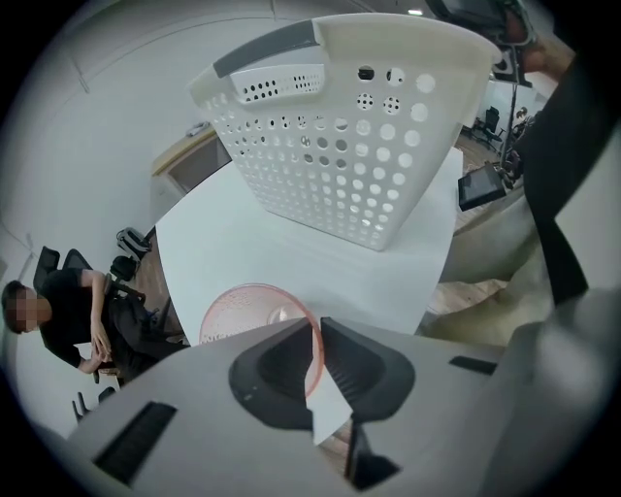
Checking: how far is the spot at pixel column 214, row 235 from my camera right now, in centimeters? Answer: 27.4
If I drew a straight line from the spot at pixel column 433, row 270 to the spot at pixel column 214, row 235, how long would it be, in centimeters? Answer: 42.0
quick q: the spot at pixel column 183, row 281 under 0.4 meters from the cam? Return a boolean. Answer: true
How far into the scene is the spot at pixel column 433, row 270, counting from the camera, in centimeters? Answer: 20.3
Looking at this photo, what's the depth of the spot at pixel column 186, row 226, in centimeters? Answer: 29.9
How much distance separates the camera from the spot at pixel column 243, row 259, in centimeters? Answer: 24.1
